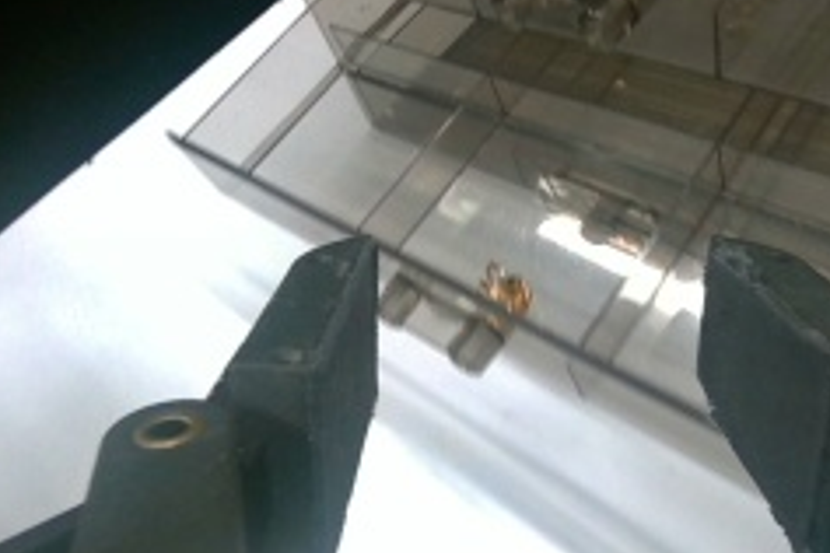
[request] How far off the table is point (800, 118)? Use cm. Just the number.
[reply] 5.4
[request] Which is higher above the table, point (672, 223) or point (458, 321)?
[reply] point (458, 321)
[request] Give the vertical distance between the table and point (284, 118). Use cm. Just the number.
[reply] 3.8
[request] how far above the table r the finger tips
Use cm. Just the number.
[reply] 10.0
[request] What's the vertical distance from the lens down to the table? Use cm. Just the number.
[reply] 19.0
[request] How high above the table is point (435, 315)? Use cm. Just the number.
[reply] 4.7
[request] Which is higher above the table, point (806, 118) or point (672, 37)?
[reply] point (672, 37)
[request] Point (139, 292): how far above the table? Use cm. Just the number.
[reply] 0.0
